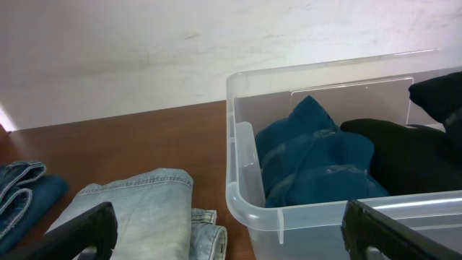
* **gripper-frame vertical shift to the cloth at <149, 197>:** Down 4.9 in
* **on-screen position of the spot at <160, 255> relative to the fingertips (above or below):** Below
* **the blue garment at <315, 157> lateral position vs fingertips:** Right 3.8 in
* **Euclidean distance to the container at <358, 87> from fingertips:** 13.8 in
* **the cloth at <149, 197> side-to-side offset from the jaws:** Left 3.9 in
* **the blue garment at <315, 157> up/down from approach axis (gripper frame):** Down 3.0 in
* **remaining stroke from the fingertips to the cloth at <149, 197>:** 5.8 in
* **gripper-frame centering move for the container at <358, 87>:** Right 7.8 in, down 1.1 in
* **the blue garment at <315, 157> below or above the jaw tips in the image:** Above
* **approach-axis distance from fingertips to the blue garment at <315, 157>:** 6.3 in
